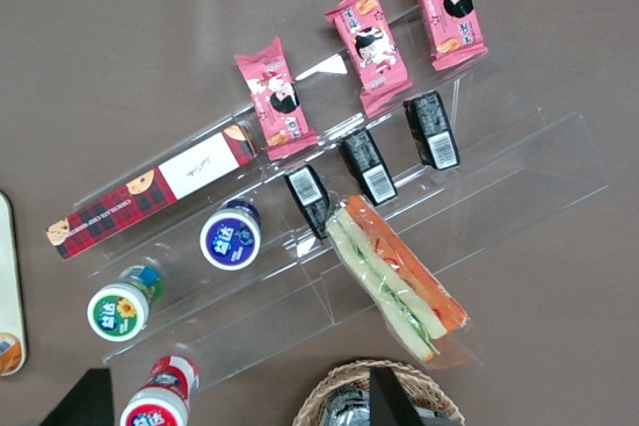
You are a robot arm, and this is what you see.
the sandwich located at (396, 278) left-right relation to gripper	Right.
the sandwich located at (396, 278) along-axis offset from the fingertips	20.7 centimetres.
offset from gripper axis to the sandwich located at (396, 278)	Right: 10.9 centimetres; down: 2.1 centimetres.
